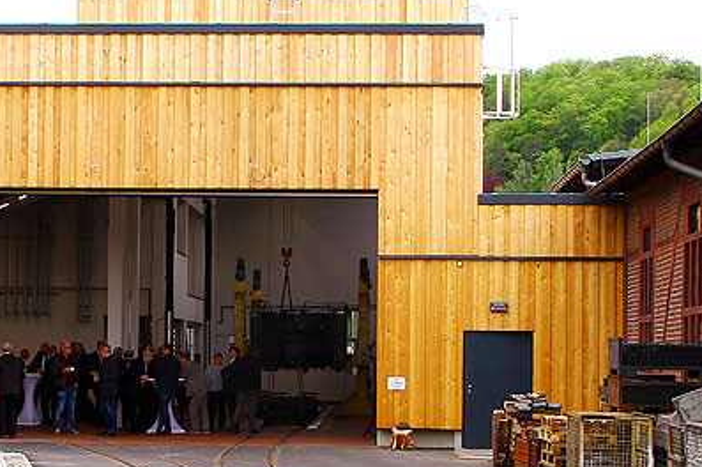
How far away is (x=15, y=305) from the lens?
3003 cm

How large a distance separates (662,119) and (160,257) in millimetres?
37590

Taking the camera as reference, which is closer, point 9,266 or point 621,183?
point 621,183

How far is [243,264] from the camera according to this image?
37.4 m

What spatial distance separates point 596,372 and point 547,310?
123 cm

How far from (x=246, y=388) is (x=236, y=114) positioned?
6009 mm

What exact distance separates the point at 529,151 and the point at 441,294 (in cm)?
5303

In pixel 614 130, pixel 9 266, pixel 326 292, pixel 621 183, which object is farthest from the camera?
pixel 614 130

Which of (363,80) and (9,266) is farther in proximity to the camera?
(9,266)

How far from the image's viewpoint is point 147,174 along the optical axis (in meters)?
22.4

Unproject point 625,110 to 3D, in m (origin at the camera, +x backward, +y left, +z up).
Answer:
(-68.56, -12.75, 5.74)

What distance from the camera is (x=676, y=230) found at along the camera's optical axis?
65.3ft

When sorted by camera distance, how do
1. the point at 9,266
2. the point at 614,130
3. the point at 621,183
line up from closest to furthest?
the point at 621,183
the point at 9,266
the point at 614,130

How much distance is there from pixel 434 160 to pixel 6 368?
297 inches

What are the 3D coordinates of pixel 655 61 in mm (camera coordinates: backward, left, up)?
(-79049, -16274, 9263)

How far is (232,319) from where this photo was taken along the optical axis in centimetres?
4217

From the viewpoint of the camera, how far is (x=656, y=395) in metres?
17.2

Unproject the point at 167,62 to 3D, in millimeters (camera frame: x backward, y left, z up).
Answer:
(-22458, 2887, 2679)

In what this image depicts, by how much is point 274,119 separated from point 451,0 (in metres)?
6.91

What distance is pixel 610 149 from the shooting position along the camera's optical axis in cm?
6658

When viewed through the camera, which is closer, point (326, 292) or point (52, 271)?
point (52, 271)

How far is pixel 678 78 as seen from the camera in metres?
70.7

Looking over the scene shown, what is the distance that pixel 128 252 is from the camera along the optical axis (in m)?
31.3
